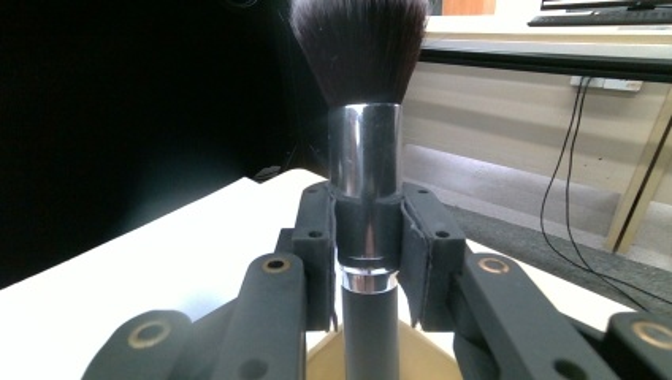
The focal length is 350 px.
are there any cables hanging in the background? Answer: yes, on the right
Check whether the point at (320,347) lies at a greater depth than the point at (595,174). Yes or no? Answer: no
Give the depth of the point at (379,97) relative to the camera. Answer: About 8.5 cm from the camera.
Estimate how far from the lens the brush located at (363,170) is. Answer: Somewhere near 8.6 cm.
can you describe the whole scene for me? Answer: a pair of dark gripper jaws holds a brush upright over a white surface, with something cream or yellowish below it. the left background is very dark, while on the right there's a desk with part of a keyboard on top and black cables hanging beneath it.
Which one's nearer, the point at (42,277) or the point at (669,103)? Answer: That's the point at (42,277).
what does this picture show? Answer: a dark gripper is holding an upright brush with dark bristles and a shiny metal collar above a white surface.
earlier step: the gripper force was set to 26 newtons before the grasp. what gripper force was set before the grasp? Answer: the gripper force was set to 26 newtons.
